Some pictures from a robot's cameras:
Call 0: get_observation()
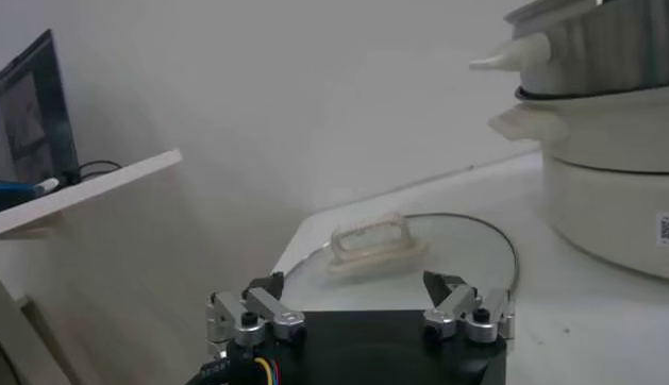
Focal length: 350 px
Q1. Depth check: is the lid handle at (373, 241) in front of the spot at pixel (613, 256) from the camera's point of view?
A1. Nope.

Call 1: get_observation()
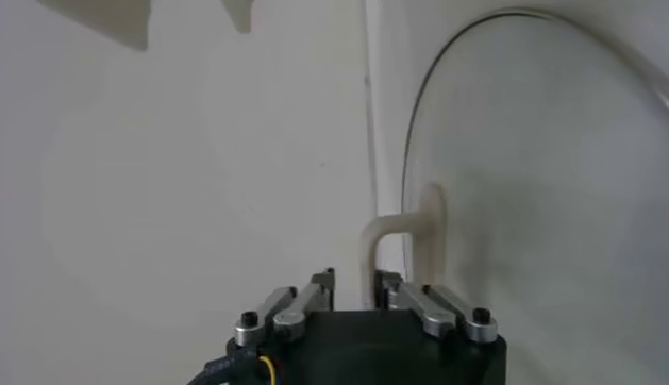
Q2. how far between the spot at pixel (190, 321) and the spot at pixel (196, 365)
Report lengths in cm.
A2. 7.2 cm.

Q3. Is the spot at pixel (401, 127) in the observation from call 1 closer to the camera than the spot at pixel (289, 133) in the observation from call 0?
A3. Yep.

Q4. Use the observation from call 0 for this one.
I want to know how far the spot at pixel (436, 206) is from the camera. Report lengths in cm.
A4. 53.3 cm.

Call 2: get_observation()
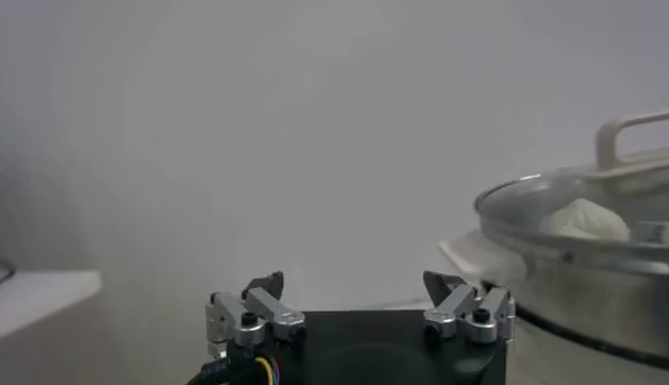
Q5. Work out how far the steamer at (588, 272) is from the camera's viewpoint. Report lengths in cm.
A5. 21.6 cm.

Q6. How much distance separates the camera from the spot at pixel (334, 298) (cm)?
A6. 63.1 cm.

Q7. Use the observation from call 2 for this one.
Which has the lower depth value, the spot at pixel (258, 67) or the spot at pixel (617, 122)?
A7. The spot at pixel (617, 122).

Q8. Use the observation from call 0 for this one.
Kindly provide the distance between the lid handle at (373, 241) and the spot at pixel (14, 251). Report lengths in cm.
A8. 106.0 cm.

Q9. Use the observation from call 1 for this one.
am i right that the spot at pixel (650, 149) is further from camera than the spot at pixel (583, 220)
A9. Nope.

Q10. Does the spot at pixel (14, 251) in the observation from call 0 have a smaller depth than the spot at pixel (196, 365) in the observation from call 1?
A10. Nope.

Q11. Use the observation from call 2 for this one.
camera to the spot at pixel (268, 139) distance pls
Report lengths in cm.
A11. 59.2 cm.

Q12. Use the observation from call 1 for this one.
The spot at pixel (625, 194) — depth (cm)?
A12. 11.2 cm.

